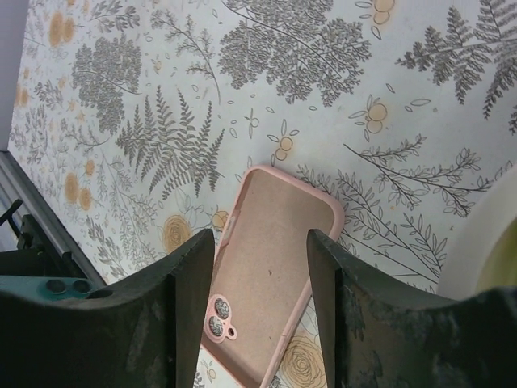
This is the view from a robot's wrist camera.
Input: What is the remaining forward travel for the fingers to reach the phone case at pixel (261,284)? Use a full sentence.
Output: The fingertips would come level with the phone case after a forward move of 1.6 centimetres.
